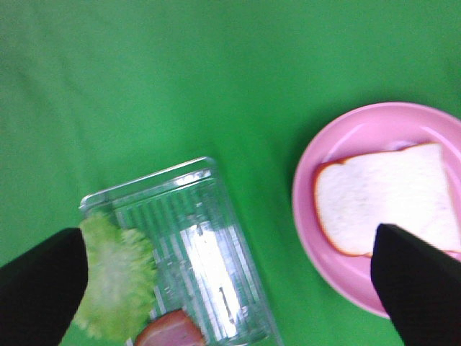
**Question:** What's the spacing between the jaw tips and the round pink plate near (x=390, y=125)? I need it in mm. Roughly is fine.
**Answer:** Close to 302 millimetres.

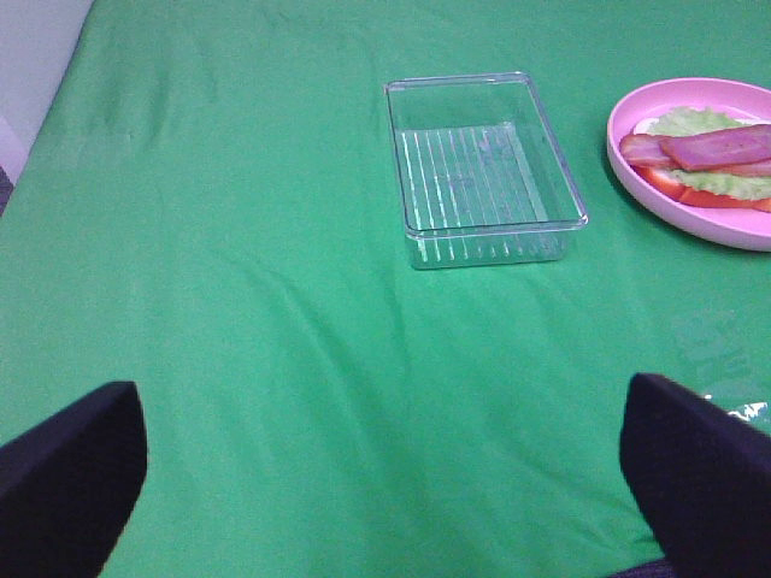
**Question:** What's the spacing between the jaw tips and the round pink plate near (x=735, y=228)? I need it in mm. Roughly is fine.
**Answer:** Close to 423 millimetres.

